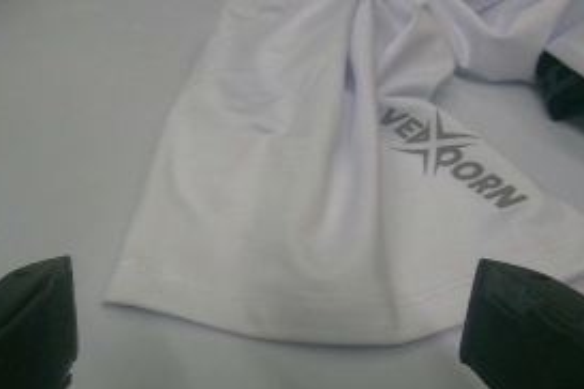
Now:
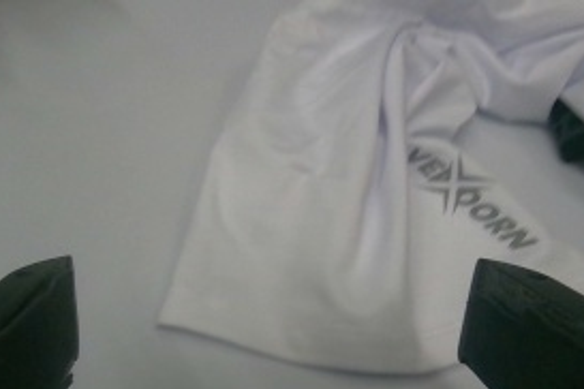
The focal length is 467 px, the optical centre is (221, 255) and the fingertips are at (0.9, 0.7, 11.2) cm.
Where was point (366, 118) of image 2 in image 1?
[331, 72]
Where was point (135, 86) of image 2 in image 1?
[89, 61]
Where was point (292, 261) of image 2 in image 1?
[252, 228]
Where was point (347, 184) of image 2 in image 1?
[311, 142]
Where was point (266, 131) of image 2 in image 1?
[223, 93]
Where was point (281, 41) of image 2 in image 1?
[241, 4]
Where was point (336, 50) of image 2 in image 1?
[303, 12]
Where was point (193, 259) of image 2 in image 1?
[145, 231]
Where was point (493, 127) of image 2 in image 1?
[475, 87]
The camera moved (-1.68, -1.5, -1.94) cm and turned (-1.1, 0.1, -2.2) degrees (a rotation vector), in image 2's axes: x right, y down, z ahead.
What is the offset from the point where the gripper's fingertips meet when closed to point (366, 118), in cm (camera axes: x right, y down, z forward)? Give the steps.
Same point in image 1: (331, 72)
Lens distortion: small
With the camera's turn undone = (331, 72) rotated by (1.1, -0.1, 2.2) degrees = (338, 66)
Disparity in y = 66 - 118 = -52 px
Pixels from centre = 66 - 255 = -189 px
Depth = (focal length × move down - pixels from centre × move ahead) / disparity = (467 × (-1.5) - (-189) × (-1.94)) / (-52) = (-700.5 - 366.66) / (-52) = -1067.16 / (-52) = 20.5 cm
Right of the camera = (x - centre x) × depth / focal length = (366 - 221) × 20.5 / 467 = 6.4 cm
Down from the camera = (y - centre y) × depth / focal length = (118 - 255) × 20.5 / 467 = -6.0 cm
Offset = (right, down, depth) - fingertips = (6.4, -6.0, 20.5) - (0.9, 0.7, 11.2) = (5.5, -6.7, 9.3) cm
Between the fingers? no
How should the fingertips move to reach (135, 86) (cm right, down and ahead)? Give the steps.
Same point in image 1: (89, 61)
Lens distortion: small
With the camera's turn undone = (89, 61) rotated by (1.1, -0.1, 2.2) degrees = (95, 45)
Disparity in y = 45 - 86 = -41 px
Pixels from centre = 45 - 255 = -210 px
Depth = (focal length × move down - pixels from centre × move ahead) / disparity = (467 × (-1.5) - (-210) × (-1.94)) / (-41) = (-700.5 - 407.4) / (-41) = -1107.9 / (-41) = 27.0 cm
Right of the camera = (x - centre x) × depth / focal length = (135 - 221) × 27.0 / 467 = -5.0 cm
Down from the camera = (y - centre y) × depth / focal length = (86 - 255) × 27.0 / 467 = -9.8 cm
Offset = (right, down, depth) - fingertips = (-5.0, -9.8, 27.0) - (0.9, 0.7, 11.2) = (-5.9, -10.5, 15.8) cm
Between the fingers? no
